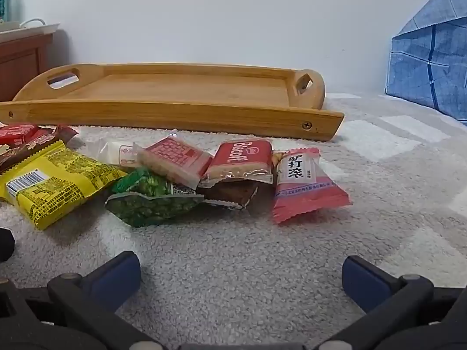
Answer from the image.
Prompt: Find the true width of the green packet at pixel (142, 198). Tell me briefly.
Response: The real-world width of the green packet at pixel (142, 198) is close to 4.1 centimetres.

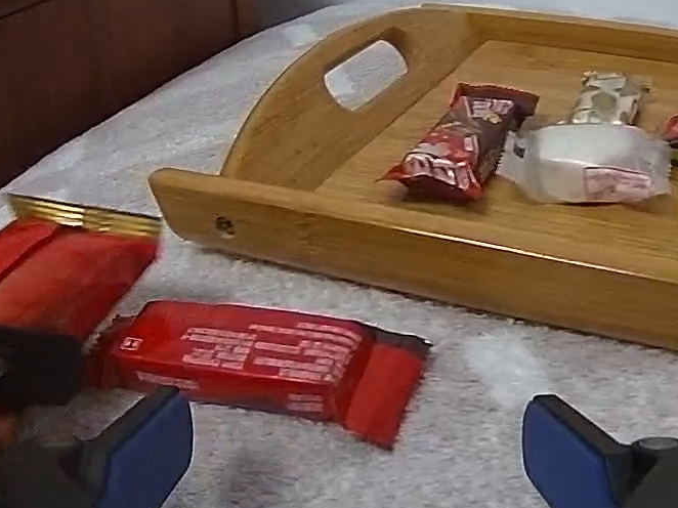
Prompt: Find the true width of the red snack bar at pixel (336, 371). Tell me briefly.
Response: The real-world width of the red snack bar at pixel (336, 371) is close to 2.8 centimetres.

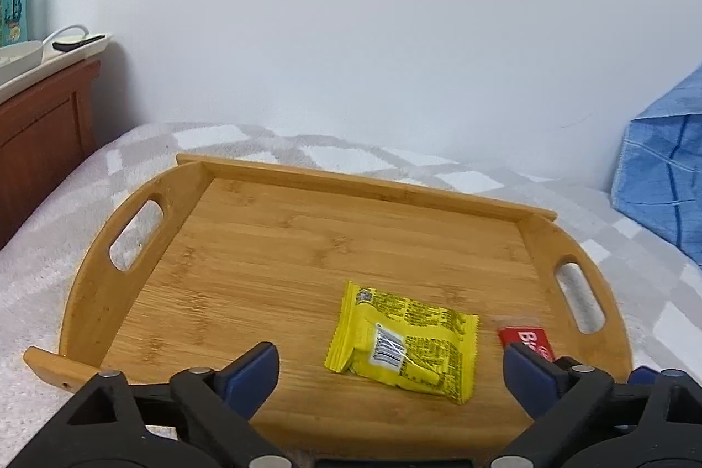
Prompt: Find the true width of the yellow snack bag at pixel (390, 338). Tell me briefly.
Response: The real-world width of the yellow snack bag at pixel (390, 338) is close to 8.4 centimetres.

